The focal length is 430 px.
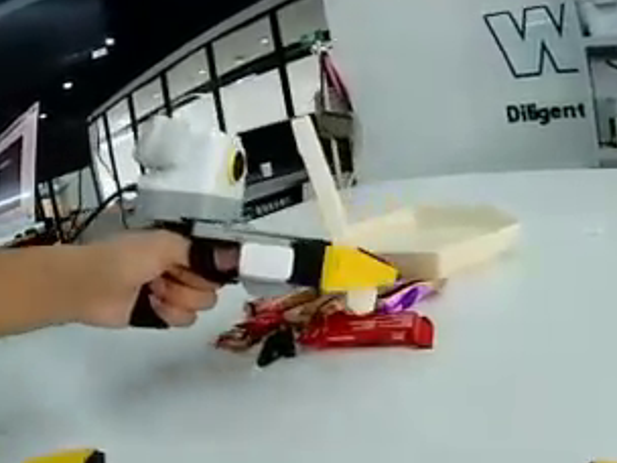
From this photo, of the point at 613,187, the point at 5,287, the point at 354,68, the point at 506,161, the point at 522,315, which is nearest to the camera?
the point at 5,287

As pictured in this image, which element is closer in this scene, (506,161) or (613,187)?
(613,187)

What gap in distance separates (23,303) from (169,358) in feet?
0.437

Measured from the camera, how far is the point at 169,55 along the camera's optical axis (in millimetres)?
4497

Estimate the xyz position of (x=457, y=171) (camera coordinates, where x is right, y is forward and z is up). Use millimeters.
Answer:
(984, 2709, 411)

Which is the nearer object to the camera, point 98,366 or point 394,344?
point 394,344

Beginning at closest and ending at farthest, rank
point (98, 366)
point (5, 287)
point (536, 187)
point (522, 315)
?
point (5, 287) < point (522, 315) < point (98, 366) < point (536, 187)

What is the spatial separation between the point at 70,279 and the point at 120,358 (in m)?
0.124

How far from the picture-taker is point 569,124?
7.287 ft

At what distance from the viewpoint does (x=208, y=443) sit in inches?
8.31

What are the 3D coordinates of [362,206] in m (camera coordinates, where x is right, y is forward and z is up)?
(0.111, 0.877, 0.053)

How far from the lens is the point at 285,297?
0.391 metres

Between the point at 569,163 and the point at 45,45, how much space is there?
2666mm

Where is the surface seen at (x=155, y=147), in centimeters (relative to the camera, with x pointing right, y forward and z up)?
(-10.1, 26.6, 5.7)

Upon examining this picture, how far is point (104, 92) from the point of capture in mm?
5138

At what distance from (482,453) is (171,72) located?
5.095 metres

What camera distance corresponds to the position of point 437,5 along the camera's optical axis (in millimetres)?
2438

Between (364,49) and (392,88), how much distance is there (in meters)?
0.350

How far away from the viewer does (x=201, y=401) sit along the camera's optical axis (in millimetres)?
258

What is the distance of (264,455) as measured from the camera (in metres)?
0.194

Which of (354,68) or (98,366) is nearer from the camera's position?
(98,366)

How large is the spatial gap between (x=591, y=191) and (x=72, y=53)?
1.004 meters

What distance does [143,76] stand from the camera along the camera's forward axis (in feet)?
15.689
